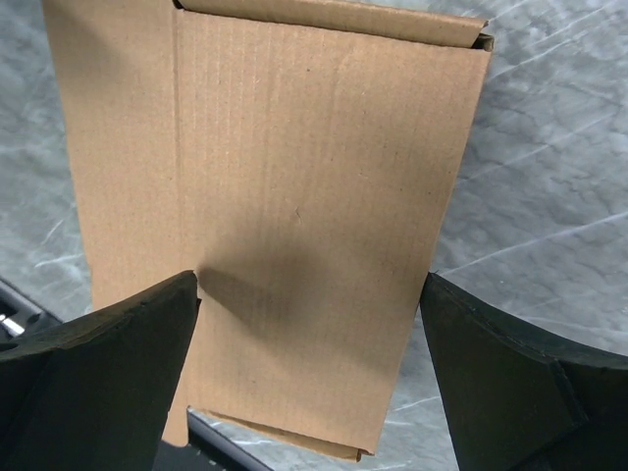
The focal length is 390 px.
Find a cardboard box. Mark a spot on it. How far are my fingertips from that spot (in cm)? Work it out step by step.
Where the fingertips would meet: pixel (307, 281), depth ≈ 14.9 cm
Cardboard box: pixel (269, 146), depth ≈ 12.7 cm
Forward = object depth − fingertip depth = 12.7 − 14.9 = -2.2 cm
Right of the fingertips ≈ -1.2 cm
Down from the fingertips ≈ -4.7 cm
Total distance = √(forward² + right² + down²) = √((-2.2)² + (-1.2)² + (-4.7)²) = 5.3 cm
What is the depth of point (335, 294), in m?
0.15
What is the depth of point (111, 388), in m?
0.09
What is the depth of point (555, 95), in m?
0.15
